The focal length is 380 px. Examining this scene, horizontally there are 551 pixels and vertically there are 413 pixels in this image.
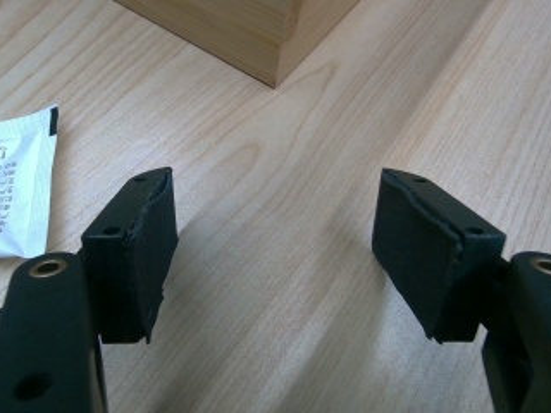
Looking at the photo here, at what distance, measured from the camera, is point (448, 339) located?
0.256 feet

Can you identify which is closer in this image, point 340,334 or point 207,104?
point 340,334

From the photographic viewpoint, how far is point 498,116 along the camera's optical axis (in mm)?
140

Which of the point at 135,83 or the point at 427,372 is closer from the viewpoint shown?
the point at 427,372

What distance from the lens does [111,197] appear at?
108mm

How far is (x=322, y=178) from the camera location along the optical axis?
0.120m

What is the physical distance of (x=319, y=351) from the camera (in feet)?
0.314

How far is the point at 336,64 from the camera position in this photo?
5.67 inches

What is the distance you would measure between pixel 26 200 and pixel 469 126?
14.6 cm

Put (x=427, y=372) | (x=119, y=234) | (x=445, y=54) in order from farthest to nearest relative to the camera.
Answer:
(x=445, y=54) → (x=427, y=372) → (x=119, y=234)

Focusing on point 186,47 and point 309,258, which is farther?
point 186,47

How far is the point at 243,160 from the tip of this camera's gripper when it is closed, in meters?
0.017

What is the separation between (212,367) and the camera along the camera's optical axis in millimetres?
91

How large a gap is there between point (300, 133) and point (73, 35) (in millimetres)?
95

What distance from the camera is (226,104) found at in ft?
0.424

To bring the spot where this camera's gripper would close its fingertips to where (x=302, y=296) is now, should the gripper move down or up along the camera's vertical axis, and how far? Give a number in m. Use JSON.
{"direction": "down", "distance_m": 0.029}

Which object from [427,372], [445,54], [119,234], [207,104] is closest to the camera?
[119,234]

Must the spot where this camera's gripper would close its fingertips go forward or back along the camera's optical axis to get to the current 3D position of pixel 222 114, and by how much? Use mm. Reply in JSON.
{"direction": "forward", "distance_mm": 19}

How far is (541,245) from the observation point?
0.117 m

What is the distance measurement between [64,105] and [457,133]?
0.135m

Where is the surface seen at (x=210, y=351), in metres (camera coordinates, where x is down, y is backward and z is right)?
(0.036, -0.093, -0.016)

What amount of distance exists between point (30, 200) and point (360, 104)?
0.365 feet

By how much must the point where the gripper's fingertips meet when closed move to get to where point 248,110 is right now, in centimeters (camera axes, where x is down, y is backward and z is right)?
(-2.8, -2.1, -0.7)

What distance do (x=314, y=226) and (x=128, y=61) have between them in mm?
91

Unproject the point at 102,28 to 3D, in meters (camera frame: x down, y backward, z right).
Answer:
(-0.069, -0.140, -0.067)

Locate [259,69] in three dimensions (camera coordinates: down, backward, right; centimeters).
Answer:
(-4.8, -13.1, -0.6)

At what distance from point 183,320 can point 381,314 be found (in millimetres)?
53
